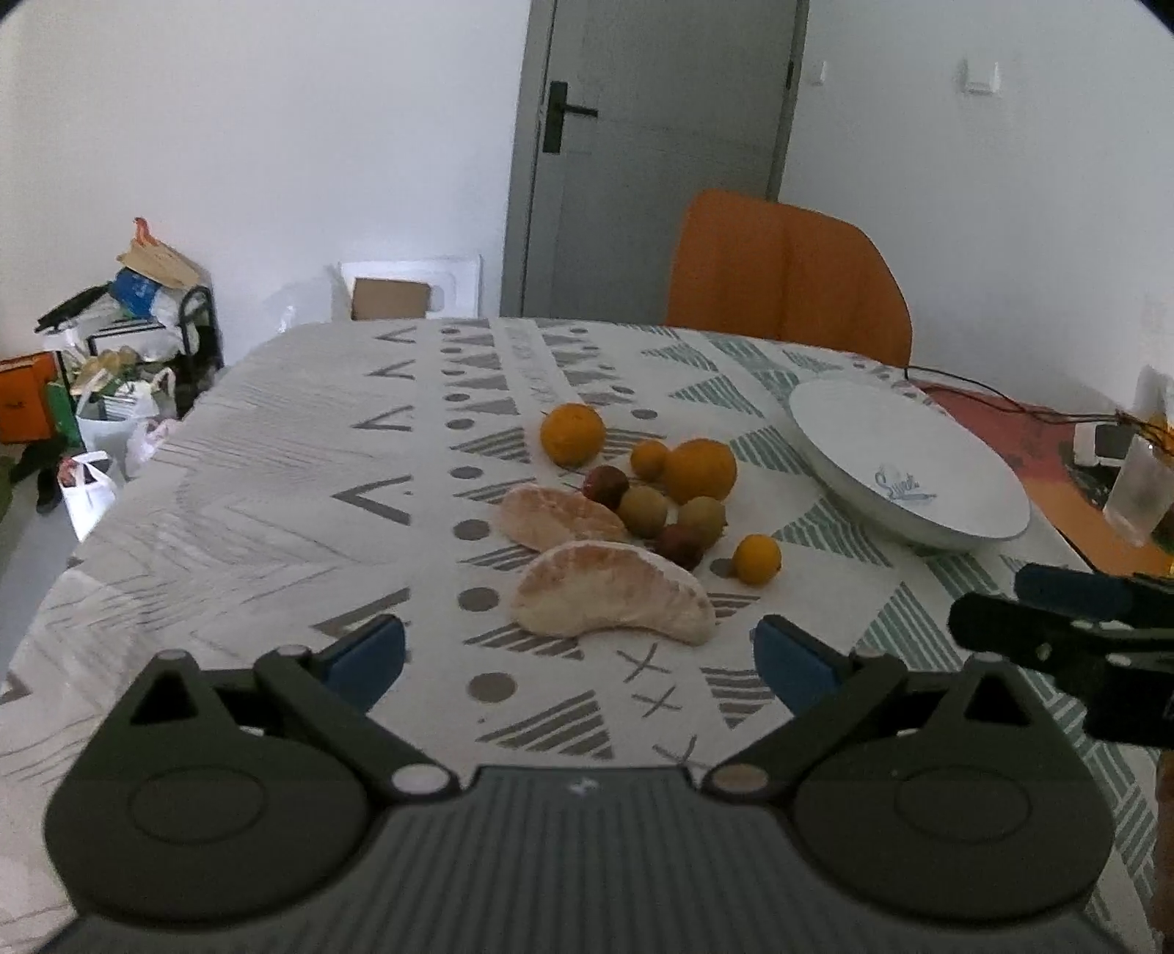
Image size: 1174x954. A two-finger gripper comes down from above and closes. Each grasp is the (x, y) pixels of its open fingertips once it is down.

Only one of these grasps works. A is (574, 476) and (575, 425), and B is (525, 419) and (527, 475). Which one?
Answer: A

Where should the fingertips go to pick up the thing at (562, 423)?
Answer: [[529, 432], [619, 461]]

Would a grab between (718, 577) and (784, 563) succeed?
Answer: Yes

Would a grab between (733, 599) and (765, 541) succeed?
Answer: Yes

